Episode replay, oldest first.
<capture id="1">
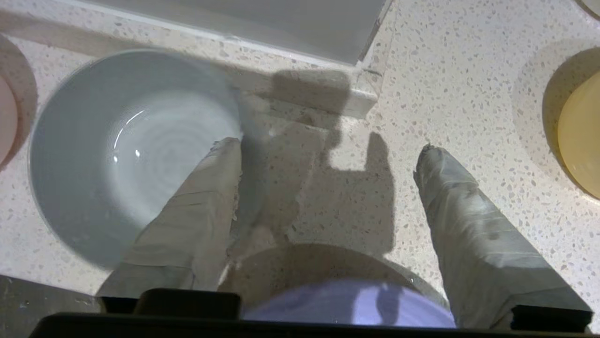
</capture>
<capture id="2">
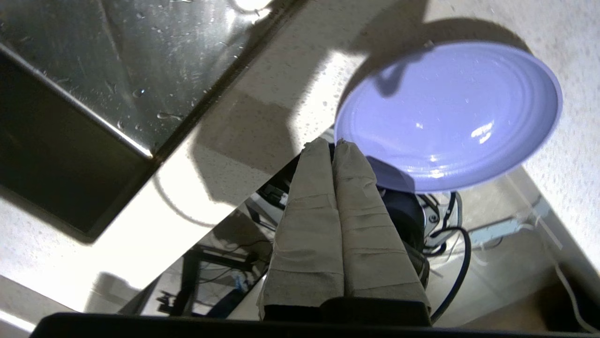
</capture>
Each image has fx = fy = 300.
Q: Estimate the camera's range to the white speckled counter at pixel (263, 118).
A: About 31 centimetres
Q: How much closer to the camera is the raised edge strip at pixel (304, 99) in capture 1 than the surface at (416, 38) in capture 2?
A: 5 centimetres
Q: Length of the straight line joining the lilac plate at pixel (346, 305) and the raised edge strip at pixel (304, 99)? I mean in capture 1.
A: About 14 centimetres
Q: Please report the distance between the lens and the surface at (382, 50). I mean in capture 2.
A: About 27 centimetres
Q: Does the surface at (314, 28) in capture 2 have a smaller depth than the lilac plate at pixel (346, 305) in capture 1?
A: No
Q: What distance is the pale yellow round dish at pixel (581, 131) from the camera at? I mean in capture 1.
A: About 20 centimetres
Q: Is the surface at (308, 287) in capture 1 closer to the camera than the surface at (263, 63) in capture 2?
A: Yes
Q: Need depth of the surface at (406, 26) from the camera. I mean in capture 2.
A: About 26 centimetres
